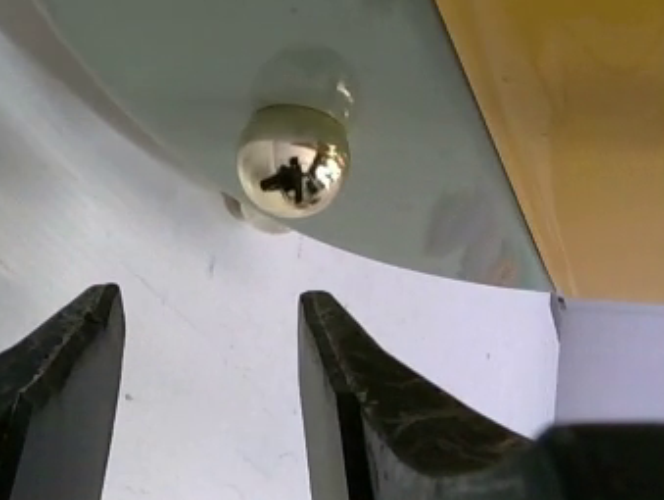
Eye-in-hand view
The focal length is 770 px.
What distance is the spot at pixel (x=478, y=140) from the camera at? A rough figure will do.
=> 0.14 m.
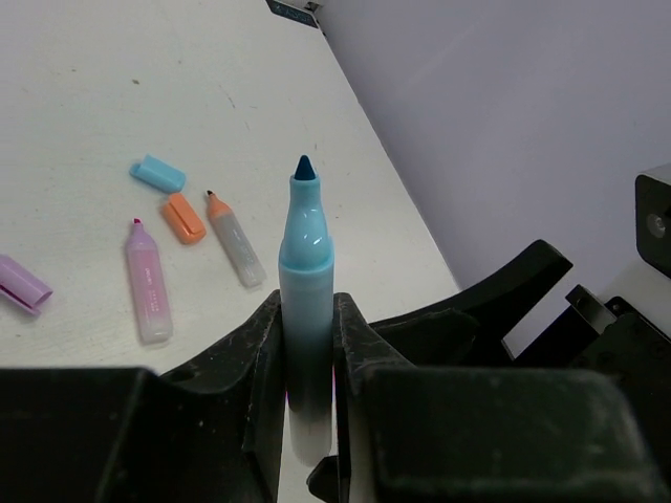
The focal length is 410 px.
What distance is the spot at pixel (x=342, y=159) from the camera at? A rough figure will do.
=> 0.59 m.
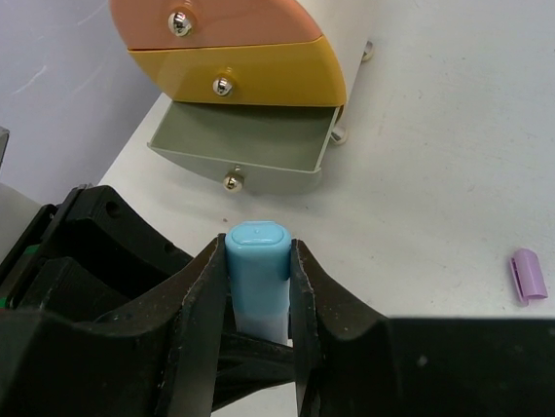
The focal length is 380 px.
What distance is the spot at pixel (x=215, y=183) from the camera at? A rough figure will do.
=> 0.50 m.
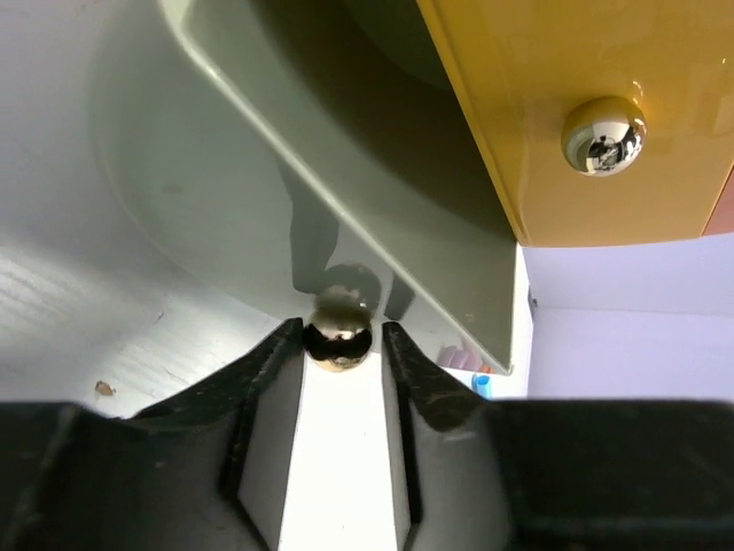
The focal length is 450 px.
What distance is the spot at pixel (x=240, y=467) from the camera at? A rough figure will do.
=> 0.07 m.
